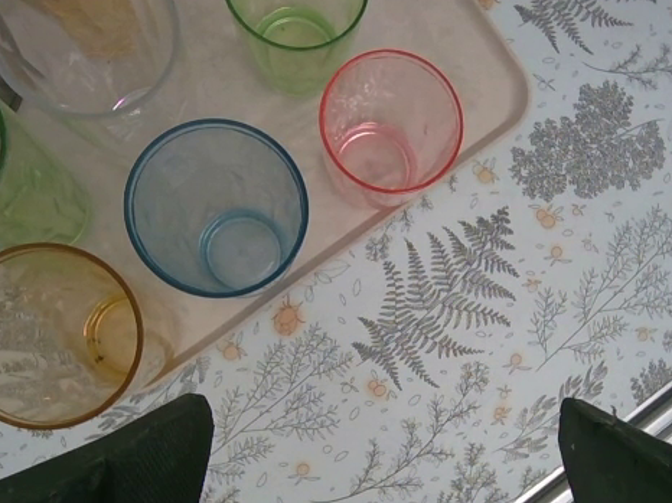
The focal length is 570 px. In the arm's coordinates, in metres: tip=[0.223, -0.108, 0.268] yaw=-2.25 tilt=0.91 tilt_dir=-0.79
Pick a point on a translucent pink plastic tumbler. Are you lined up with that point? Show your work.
Translucent pink plastic tumbler: pixel (391, 116)
Going straight down, the gripper lands at: (337, 375)
Gap right in the picture ≈ 0.037 m
Gap up in the picture ≈ 0.182 m
Picture right, in the arm's axes = (cos(yaw), sin(yaw)) = (cos(-2.25), sin(-2.25)) = (-0.628, -0.778)
Picture up, in the arm's axes = (-sin(yaw), cos(yaw)) = (0.778, -0.628)
Move = gap right · picture right + gap up · picture up = 0.037 · (-0.628, -0.778) + 0.182 · (0.778, -0.628) = (0.118, -0.143) m
Goal = tip + move = (0.223, -0.108) + (0.118, -0.143) = (0.341, -0.251) m
Distance to move = √(0.118² + (-0.143)²) = 0.185 m
Lined up (within 0.02 m)? 0.185 ≥ 0.02, so no
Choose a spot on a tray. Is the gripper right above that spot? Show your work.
Tray: pixel (449, 32)
Going straight down, the gripper lands at: (337, 375)
Gap right in the picture ≈ 0.082 m
Gap up in the picture ≈ 0.256 m
Picture right, in the arm's axes = (cos(yaw), sin(yaw)) = (cos(-2.25), sin(-2.25)) = (-0.628, -0.778)
Picture up, in the arm's axes = (-sin(yaw), cos(yaw)) = (0.778, -0.628)
Move = gap right · picture right + gap up · picture up = 0.082 · (-0.628, -0.778) + 0.256 · (0.778, -0.628) = (0.148, -0.225) m
Goal = tip + move = (0.223, -0.108) + (0.148, -0.225) = (0.371, -0.333) m
Distance to move = √(0.148² + (-0.225)²) = 0.269 m
Lined up (within 0.02 m)? 0.269 ≥ 0.02, so no
